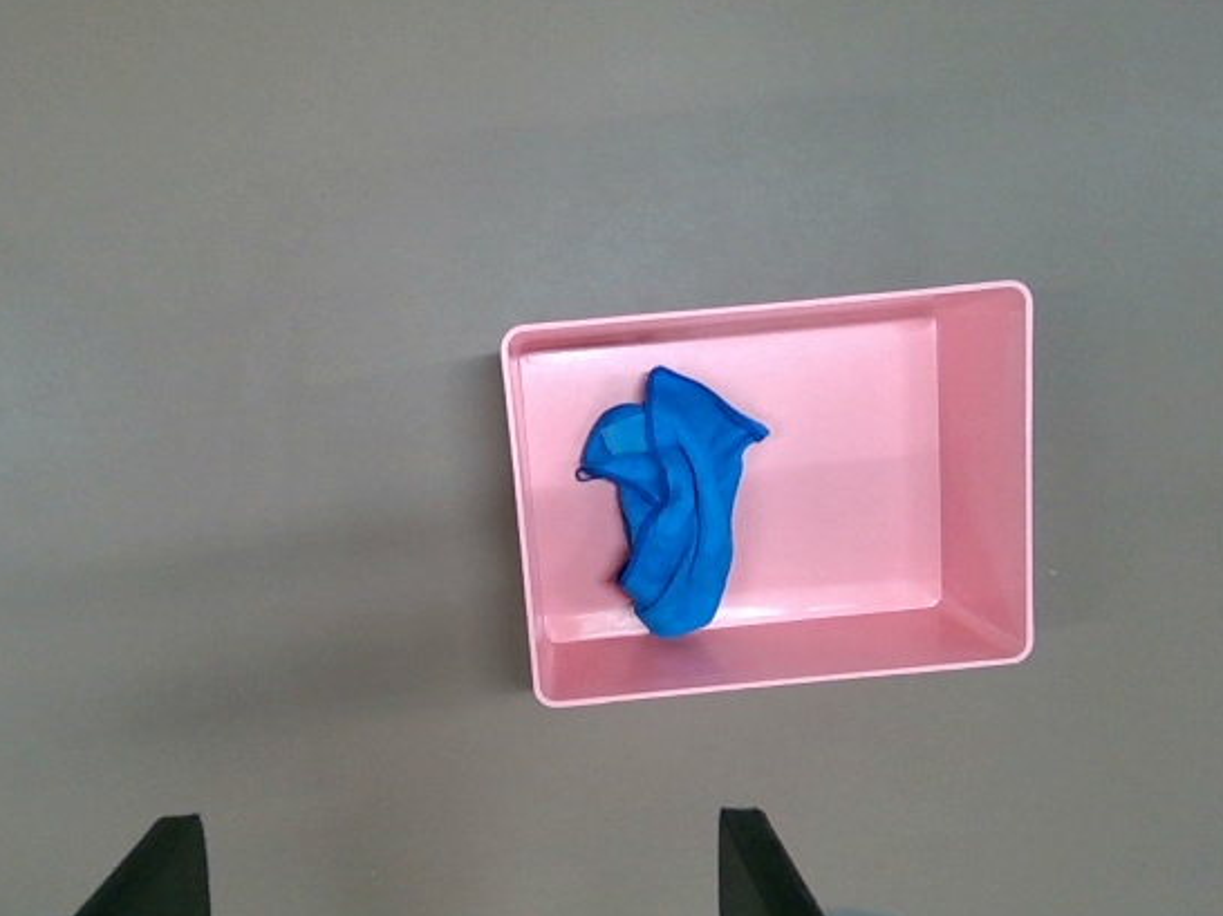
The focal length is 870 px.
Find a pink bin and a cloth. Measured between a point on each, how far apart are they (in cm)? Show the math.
Pink bin: at (885, 496), depth ≈ 63.0 cm
Cloth: at (673, 451), depth ≈ 60.7 cm
Offset in the image plane ≈ 16.2 cm
Depth offset = 63.0 − 60.7 = 2.3 cm
Distance = √(offset in the image plane² + depth offset²) = √(16.2² + 2.3²) = 16.4 cm
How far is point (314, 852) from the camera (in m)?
0.677
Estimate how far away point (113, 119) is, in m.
0.589
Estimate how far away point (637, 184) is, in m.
0.595
